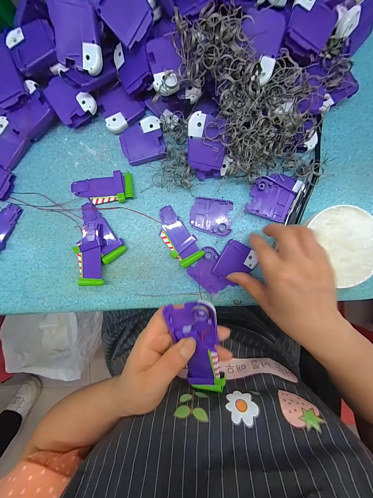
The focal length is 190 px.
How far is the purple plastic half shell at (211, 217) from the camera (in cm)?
28.0
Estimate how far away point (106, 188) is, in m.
0.28
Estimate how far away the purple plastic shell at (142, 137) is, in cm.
27.1
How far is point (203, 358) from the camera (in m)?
0.20
